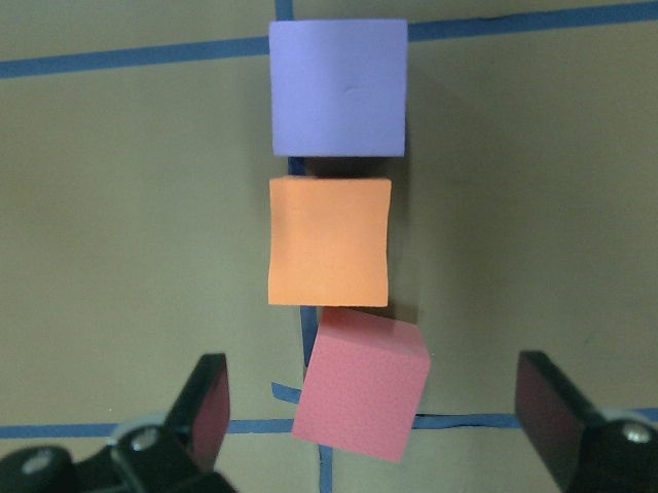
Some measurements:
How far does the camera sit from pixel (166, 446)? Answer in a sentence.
Along the camera's viewing axis, pixel (166, 446) is 0.095 meters out.
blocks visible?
Yep.
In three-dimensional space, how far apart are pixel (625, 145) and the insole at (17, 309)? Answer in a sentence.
I can't see the insole here.
